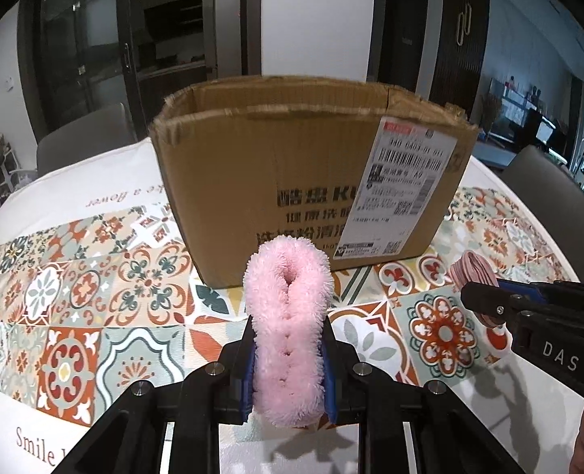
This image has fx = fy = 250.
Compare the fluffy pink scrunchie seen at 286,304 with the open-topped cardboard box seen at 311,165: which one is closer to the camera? The fluffy pink scrunchie is in front.
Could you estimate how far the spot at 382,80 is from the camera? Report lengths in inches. Depth: 107.8 inches.
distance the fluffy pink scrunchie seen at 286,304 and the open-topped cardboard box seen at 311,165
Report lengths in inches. roughly 3.4 inches
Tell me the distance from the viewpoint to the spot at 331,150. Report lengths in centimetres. Close to 14.0 centimetres.
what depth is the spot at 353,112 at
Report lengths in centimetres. Looks like 12.5 centimetres.
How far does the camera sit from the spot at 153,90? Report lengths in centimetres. Roughly 241.2 centimetres.
